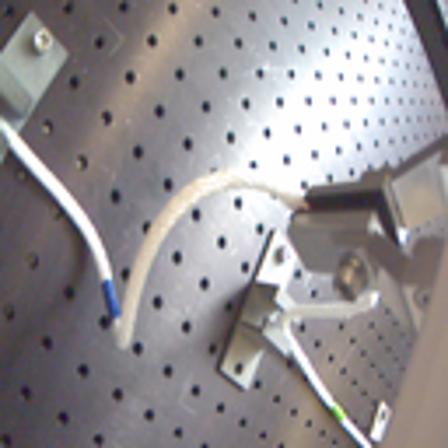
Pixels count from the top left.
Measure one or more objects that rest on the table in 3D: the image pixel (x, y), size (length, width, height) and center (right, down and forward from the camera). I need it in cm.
- metal bracket: [246, 348], [9.3, 3.4, 2.9], [3.4, 4.8, 26.1] cm

